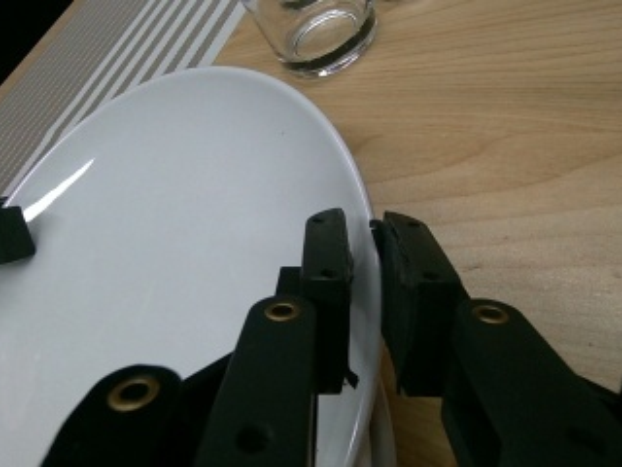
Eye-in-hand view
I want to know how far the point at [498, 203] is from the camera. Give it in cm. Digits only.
14.1
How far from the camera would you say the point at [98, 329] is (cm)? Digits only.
18.0
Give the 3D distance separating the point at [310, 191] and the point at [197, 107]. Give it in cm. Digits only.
7.8
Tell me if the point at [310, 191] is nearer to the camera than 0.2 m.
yes
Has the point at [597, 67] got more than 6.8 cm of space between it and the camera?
yes
